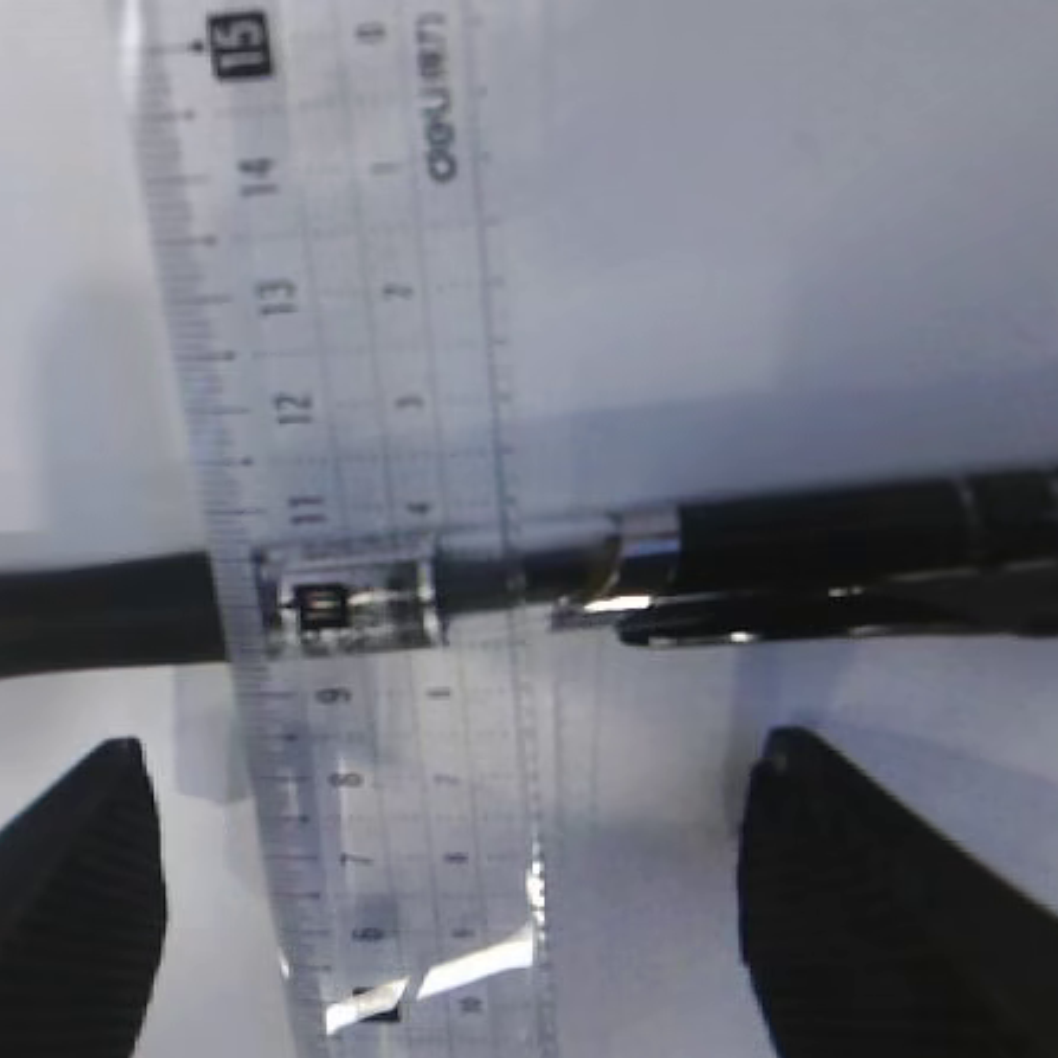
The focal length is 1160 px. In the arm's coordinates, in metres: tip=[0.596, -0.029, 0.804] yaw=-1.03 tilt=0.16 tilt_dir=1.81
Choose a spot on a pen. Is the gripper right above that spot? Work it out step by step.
Pen: pixel (1056, 550)
Spot straight below the gripper: (443, 766)
Offset right in the picture: about 0.055 m
Offset up in the picture: about 0.028 m
Picture right, in the arm's axes = (cos(yaw), sin(yaw)) = (cos(-1.03), sin(-1.03)) = (0.515, -0.857)
Picture up, in the arm's axes = (-sin(yaw), cos(yaw)) = (0.857, 0.515)
Move = offset right * picture right + offset up * picture up = 0.055 * (0.515, -0.857) + 0.028 * (0.857, 0.515) = (0.052, -0.033) m
Target = tip + move = (0.596, -0.029) + (0.052, -0.033) = (0.648, -0.062) m
Length of the move = sqrt(0.052^2 + (-0.033)^2) = 0.062 m
Lined up (within 0.02 m)? 0.062 >= 0.02, so no
